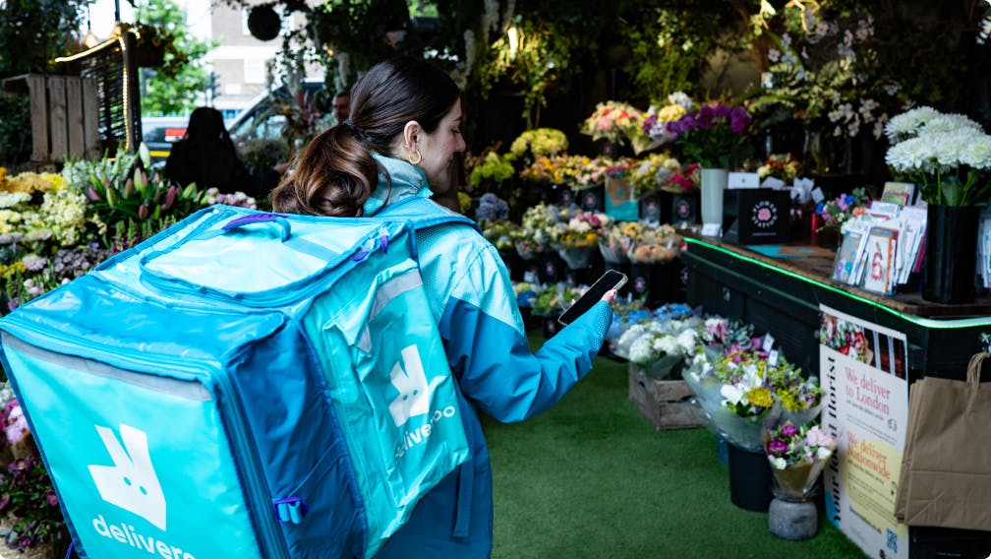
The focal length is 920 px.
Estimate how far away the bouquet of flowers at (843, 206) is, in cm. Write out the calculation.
Opposite edges: (819, 220), (871, 198)
True span ≈ 21.5 cm
Apparent span = √((871 - 819)² + (220 - 198)²) = 56 px
Distance = focal length · true span / apparent span = 920 · 21.5 / 56 = 353.2 cm
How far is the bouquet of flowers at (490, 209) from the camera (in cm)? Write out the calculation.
Opposite edges: (475, 209), (509, 208)
True span ≈ 28.6 cm
Apparent span = √((509 - 475)² + (209 - 208)²) = 34 px
Distance = focal length · true span / apparent span = 920 · 28.6 / 34 = 773.9 cm
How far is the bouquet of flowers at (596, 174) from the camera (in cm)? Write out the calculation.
Opposite edges: (575, 166), (614, 166)
True span ≈ 28.7 cm
Apparent span = 614 - 575 = 39 px
Distance = focal length · true span / apparent span = 920 · 28.7 / 39 = 677.0 cm
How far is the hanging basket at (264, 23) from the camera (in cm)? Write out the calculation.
Opposite edges: (264, 5), (264, 41)
True span ≈ 31.4 cm
Apparent span = 41 - 5 = 36 px
Distance = focal length · true span / apparent span = 920 · 31.4 / 36 = 802.4 cm
